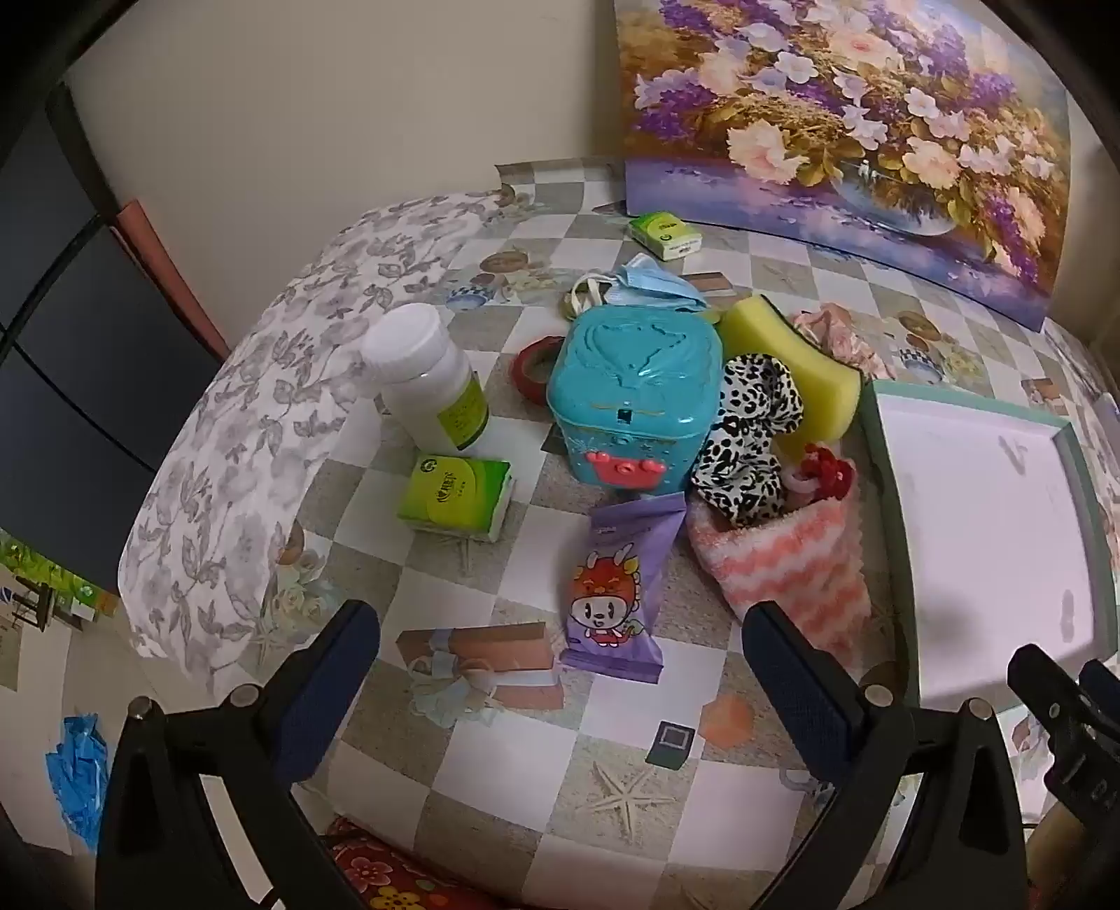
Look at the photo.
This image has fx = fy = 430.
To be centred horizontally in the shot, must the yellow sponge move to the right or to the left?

left

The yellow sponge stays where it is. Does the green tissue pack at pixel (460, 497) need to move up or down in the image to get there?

up

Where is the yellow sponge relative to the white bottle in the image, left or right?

right

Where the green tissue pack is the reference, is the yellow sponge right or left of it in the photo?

right

